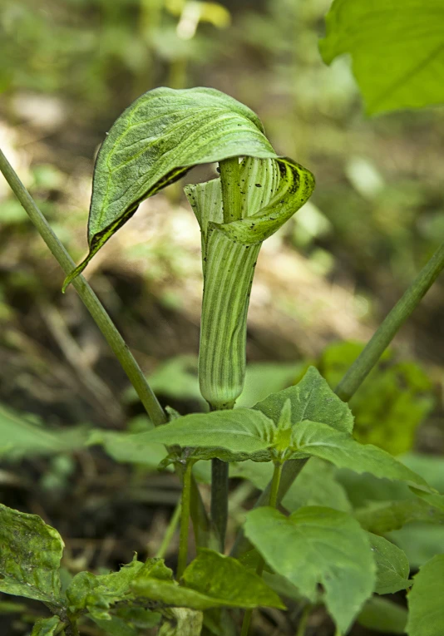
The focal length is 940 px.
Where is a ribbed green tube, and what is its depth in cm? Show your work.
Pixel: (225, 319)
Edges: (219, 407), (229, 239)
Size in the image = √((229 − 219)² + (407 − 239)²) = 168 px
Real size ≈ 5.6 cm
Depth = focal length × real size ÷ size in the image = 940 × 5.6 ÷ 168 = 31.3 cm
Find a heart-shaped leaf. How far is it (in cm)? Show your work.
Pixel: (317, 556)
Edges: (254, 510), (370, 594)
Size in the image = √((370 − 254)² + (594 − 510)²) = 143 px
Real size ≈ 3.8 cm
Depth = focal length × real size ÷ size in the image = 940 × 3.8 ÷ 143 = 25.0 cm
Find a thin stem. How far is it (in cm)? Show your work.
Pixel: (185, 520)
Edges: (180, 578), (189, 461)
Size in the image = √((189 − 180)² + (578 − 461)²) = 117 px
Real size ≈ 3.7 cm
Depth = focal length × real size ÷ size in the image = 940 × 3.7 ÷ 117 = 29.7 cm
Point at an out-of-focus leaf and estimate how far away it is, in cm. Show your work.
Pixel: (207, 584)
Edges: (134, 581), (278, 598)
Size in the image = √((278 − 134)² + (598 − 581)²) = 145 px
Real size ≈ 4.1 cm
Depth = focal length × real size ÷ size in the image = 940 × 4.1 ÷ 145 = 26.6 cm
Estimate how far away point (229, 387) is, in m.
0.322
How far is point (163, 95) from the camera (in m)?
0.289
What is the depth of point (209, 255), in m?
0.308
